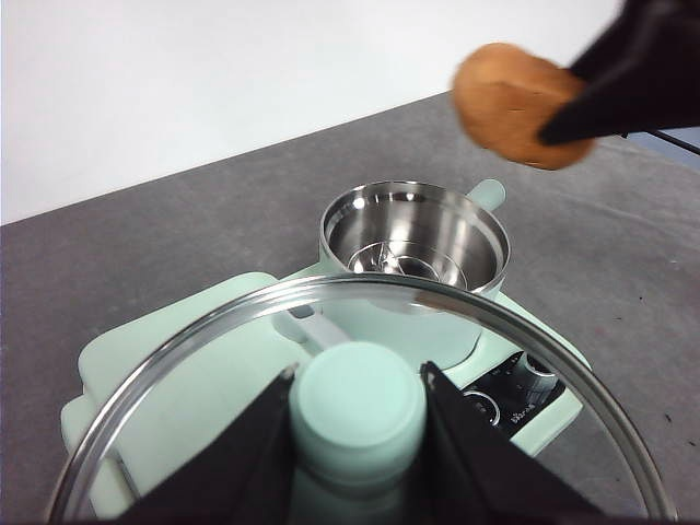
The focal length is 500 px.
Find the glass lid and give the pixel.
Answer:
(219, 328)

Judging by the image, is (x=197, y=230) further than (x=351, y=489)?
Yes

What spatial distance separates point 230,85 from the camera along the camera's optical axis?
0.688 m

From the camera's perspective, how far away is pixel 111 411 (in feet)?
0.472

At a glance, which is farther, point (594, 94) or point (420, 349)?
point (420, 349)

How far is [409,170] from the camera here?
2.498 feet

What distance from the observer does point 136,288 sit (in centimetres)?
53.3

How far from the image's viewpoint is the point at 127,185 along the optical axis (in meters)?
0.673

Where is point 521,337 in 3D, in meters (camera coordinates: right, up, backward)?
(0.056, -0.026, -0.171)

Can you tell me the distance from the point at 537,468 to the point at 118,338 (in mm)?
365

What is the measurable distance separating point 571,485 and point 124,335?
1.221 feet

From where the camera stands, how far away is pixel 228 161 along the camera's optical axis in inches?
29.04

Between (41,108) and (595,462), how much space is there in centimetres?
66.5

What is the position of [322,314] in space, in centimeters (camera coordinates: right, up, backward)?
(-2.6, -3.8, -36.2)

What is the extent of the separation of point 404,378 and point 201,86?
25.68 inches

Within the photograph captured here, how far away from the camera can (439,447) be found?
0.289 ft

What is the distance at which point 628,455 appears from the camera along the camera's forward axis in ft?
0.444

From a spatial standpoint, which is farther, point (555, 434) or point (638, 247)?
point (638, 247)
